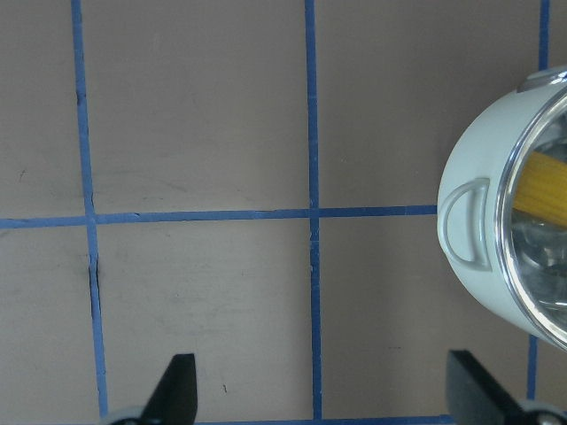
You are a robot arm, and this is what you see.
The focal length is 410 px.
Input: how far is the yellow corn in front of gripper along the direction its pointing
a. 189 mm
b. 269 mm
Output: a.
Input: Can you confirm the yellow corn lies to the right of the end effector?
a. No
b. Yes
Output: b.
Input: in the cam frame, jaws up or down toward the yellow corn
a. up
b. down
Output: a.
